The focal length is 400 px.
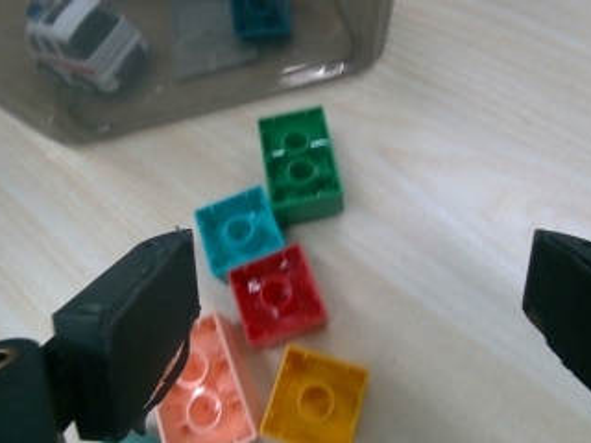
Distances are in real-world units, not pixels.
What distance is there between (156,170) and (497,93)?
0.186m

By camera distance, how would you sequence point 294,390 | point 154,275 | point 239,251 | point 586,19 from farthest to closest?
point 586,19 → point 239,251 → point 294,390 → point 154,275

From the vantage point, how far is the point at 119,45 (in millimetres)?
223

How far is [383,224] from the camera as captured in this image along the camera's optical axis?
0.187 meters

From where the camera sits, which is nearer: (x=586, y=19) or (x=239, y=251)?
(x=239, y=251)

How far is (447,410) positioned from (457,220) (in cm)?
8.2

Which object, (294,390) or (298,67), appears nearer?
(294,390)

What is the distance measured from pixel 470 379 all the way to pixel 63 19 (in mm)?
254

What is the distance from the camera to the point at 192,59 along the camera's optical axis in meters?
0.241

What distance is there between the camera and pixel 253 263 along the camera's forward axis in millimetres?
163

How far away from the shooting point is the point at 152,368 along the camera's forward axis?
0.076 m

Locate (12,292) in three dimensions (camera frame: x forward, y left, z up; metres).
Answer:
(0.202, 0.135, -0.034)

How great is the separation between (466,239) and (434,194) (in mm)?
26

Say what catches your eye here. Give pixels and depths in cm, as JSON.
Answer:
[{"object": "red block", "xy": [277, 294], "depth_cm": 16.5}]

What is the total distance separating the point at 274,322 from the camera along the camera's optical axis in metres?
0.161

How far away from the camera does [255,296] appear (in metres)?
0.167

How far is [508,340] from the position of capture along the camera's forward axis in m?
0.158

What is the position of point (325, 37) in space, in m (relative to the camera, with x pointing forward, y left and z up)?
(0.235, -0.018, 0.108)
